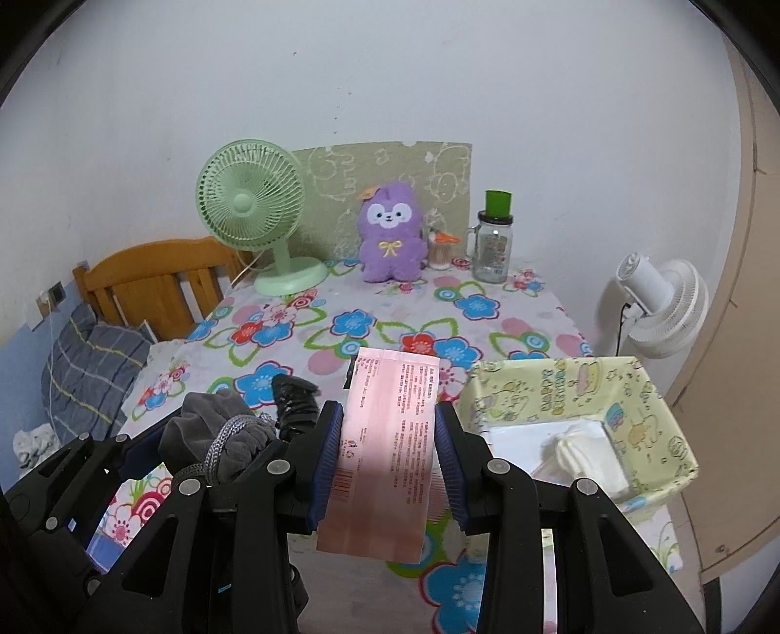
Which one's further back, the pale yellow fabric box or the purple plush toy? purple plush toy
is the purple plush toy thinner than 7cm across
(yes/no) No.
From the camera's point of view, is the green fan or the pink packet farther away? green fan
